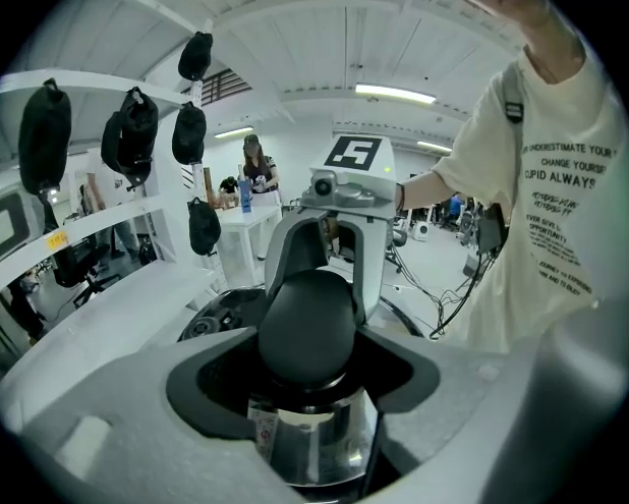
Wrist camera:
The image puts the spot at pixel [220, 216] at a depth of 1.3 metres.
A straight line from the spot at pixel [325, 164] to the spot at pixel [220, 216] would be 1.4 metres long.
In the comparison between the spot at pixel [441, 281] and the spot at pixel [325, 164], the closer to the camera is the spot at pixel [325, 164].
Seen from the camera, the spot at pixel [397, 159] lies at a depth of 4.0 metres.
